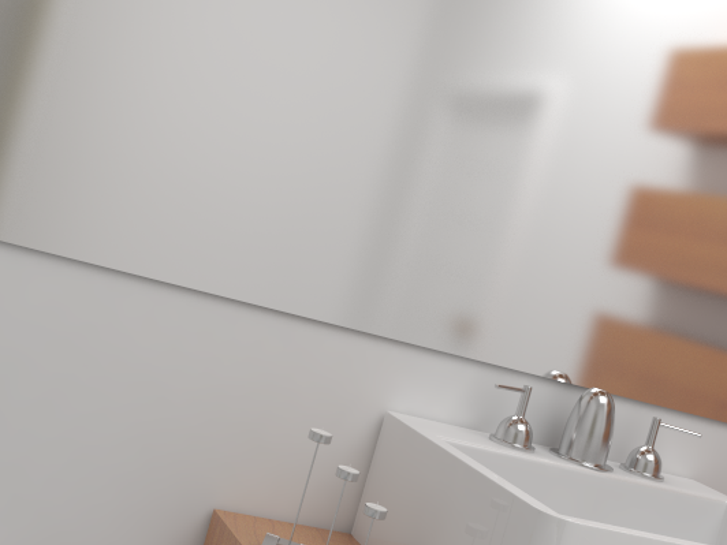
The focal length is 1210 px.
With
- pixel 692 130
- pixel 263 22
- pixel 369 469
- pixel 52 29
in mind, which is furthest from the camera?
pixel 692 130

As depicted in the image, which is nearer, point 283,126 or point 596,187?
point 283,126

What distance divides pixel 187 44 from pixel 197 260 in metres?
0.33

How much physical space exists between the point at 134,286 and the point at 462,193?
0.57m

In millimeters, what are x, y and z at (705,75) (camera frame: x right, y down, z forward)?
(615, -355, 2182)

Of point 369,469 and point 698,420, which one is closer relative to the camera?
point 369,469

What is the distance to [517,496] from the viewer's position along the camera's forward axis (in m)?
1.62

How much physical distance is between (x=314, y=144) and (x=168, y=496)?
1.99ft

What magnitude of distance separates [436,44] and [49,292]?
74 cm

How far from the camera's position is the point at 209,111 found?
1.86 meters

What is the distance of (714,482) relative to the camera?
232 centimetres

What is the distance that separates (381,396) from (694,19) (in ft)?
2.86

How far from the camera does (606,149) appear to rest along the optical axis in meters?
2.13

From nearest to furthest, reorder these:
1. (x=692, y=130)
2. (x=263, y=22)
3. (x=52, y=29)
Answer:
(x=52, y=29)
(x=263, y=22)
(x=692, y=130)

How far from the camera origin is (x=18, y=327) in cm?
181

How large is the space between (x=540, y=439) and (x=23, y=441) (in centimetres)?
89

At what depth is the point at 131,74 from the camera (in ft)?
5.93

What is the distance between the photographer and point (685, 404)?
227 centimetres

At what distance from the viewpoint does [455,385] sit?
2092 millimetres

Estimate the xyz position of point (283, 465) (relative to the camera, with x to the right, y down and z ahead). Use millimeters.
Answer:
(-131, 314, 1996)

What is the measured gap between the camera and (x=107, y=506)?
6.23 ft

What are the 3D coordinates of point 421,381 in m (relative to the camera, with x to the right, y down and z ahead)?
(0.10, 0.18, 2.07)
